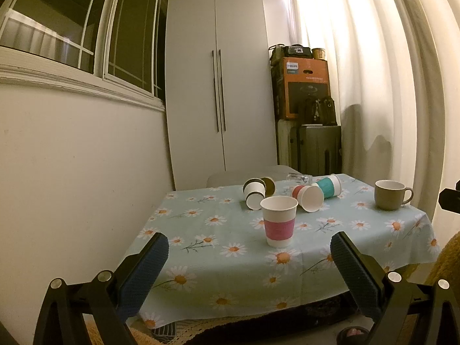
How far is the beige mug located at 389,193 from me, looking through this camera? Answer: Approximately 45.8 centimetres.
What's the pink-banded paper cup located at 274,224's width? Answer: Approximately 5.8 centimetres.
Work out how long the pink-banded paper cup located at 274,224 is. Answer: Approximately 10.9 centimetres.
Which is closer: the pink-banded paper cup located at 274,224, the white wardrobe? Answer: The pink-banded paper cup.
